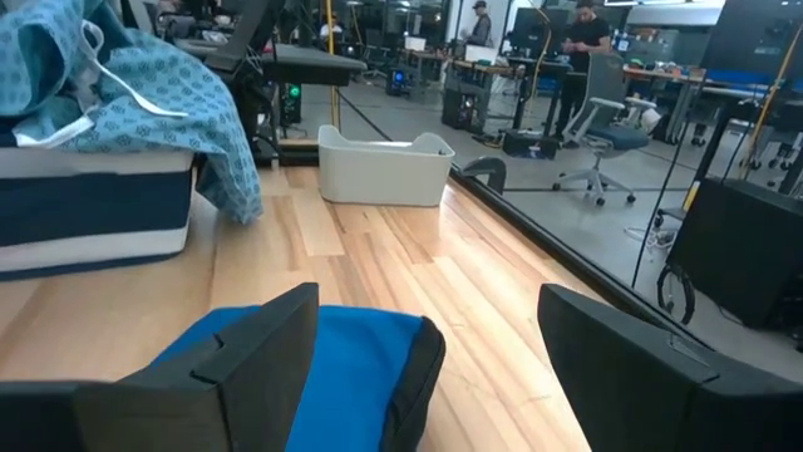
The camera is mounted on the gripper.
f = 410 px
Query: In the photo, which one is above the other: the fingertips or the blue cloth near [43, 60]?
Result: the blue cloth near [43, 60]
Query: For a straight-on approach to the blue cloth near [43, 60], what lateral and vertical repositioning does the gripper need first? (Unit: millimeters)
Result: left 263 mm, up 68 mm
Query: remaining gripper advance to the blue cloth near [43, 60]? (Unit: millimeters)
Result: about 212 mm
